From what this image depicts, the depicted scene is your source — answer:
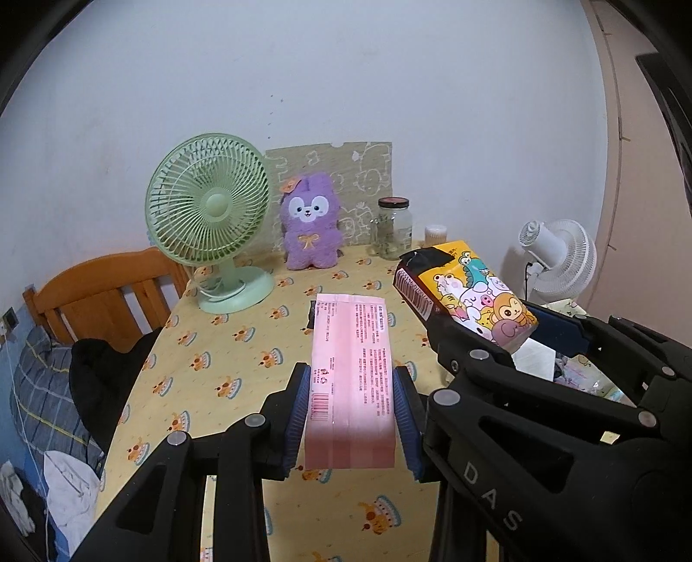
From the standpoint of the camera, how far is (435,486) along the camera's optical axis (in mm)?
203

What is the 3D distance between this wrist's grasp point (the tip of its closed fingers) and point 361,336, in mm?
19

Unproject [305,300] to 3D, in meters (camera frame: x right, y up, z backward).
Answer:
(-0.082, 0.003, -0.497)

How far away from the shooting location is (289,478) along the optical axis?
220mm

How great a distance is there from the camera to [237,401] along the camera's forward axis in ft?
1.002

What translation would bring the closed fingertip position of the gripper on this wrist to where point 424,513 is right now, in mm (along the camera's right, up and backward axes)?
(70, -159, -50)

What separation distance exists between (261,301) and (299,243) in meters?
0.159

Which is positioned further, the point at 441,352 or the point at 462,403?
the point at 441,352

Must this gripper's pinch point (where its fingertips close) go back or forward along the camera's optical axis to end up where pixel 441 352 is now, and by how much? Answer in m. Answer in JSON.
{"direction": "back", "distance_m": 0.026}

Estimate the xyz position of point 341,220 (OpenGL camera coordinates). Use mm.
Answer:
(-20, 216, -678)

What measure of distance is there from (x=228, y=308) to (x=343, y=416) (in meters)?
0.439

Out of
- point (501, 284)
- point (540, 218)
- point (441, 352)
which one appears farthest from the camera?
point (540, 218)

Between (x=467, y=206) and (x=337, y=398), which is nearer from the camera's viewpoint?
(x=337, y=398)

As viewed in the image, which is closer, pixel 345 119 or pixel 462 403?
pixel 462 403

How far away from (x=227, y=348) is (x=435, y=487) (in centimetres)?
35.1

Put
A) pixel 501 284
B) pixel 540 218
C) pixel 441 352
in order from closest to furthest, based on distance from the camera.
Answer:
1. pixel 441 352
2. pixel 501 284
3. pixel 540 218

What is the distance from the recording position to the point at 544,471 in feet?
0.121

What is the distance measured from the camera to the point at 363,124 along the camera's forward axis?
0.550 meters

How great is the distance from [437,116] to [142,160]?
2.595 feet

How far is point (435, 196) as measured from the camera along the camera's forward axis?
682mm

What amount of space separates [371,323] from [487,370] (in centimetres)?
7.3

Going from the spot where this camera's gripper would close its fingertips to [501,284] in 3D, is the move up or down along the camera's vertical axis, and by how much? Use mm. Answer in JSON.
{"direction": "up", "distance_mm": 45}

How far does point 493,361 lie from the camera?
3.04 inches

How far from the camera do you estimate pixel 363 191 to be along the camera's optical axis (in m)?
0.646

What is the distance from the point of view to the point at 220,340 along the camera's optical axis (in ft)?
1.333

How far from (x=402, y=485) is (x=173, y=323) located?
0.487m

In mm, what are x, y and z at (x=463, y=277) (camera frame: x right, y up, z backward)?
(60, 13, -132)
